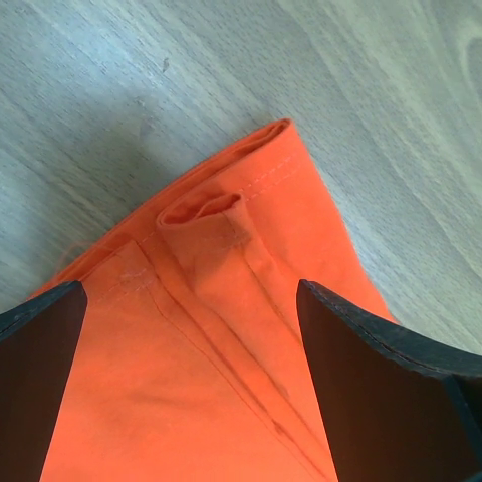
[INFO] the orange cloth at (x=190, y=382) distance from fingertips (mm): 67
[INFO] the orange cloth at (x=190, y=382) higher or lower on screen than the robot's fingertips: lower
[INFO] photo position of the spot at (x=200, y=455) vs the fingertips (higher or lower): lower
